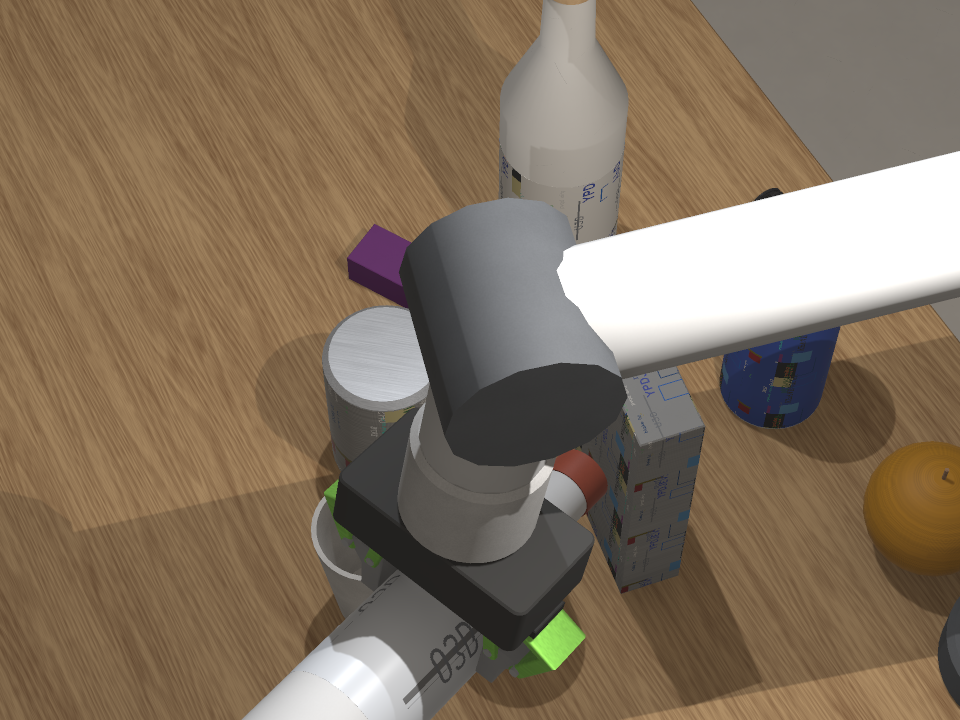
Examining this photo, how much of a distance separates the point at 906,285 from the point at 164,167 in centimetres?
75.2

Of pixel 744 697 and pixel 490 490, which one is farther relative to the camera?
pixel 744 697

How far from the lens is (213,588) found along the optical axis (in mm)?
1241

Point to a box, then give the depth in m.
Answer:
(647,479), 1.122 m

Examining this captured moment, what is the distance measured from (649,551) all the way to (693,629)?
62 mm

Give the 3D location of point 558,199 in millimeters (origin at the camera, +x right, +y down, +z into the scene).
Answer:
(47, -96, 1226)

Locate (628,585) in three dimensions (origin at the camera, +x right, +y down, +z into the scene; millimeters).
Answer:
(90, 136, 1231)

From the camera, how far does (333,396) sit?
1.20 metres

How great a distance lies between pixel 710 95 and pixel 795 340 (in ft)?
0.98

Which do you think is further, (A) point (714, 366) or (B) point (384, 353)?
(A) point (714, 366)

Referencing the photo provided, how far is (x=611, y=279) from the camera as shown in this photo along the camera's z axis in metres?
0.77

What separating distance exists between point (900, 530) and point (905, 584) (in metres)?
0.06

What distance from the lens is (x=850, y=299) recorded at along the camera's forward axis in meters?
0.77

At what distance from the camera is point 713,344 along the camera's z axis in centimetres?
77.9

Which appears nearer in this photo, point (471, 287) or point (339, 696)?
point (471, 287)

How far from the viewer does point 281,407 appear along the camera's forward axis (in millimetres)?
1310

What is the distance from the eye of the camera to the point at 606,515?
47.77 inches

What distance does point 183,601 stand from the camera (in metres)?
1.24
